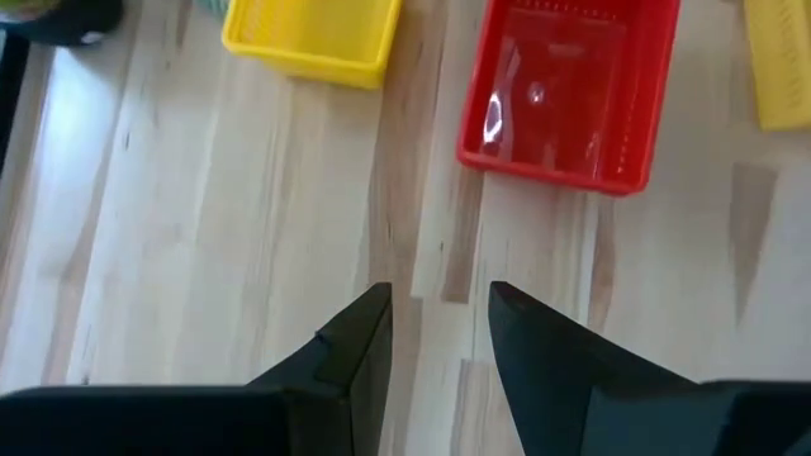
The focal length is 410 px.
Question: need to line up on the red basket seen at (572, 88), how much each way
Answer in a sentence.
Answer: Move 0.117 m right and 0.052 m up to align with the red basket seen at (572, 88).

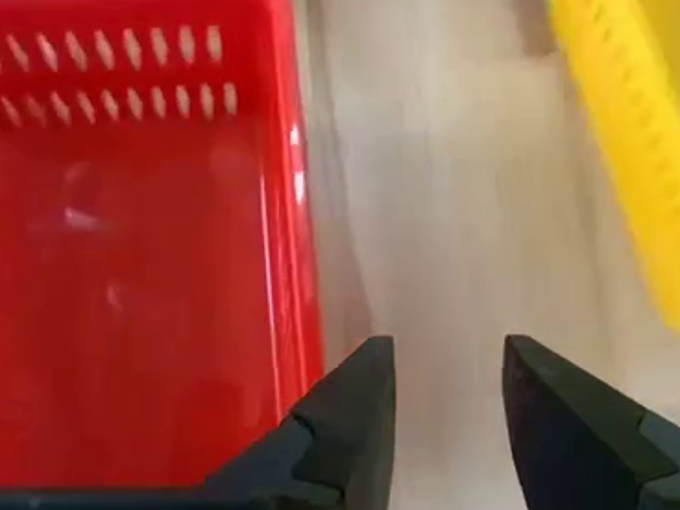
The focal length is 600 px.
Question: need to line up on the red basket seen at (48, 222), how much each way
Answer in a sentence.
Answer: Move 0.125 m left and 0.002 m up to align with the red basket seen at (48, 222).

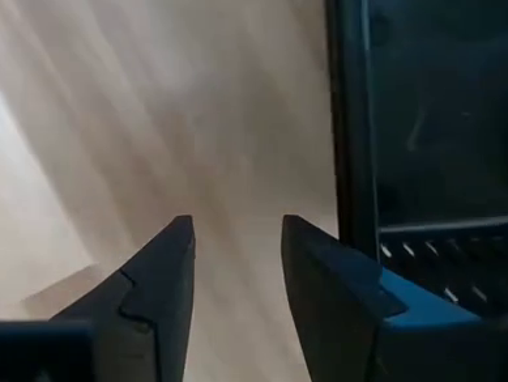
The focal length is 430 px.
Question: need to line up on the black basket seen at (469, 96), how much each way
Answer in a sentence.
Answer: Move 0.082 m right and 0.025 m up to align with the black basket seen at (469, 96).

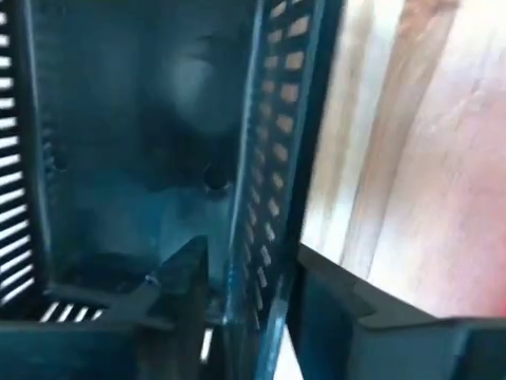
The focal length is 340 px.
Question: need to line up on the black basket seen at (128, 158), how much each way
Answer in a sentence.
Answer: Move 0.043 m left and 0.023 m up to align with the black basket seen at (128, 158).

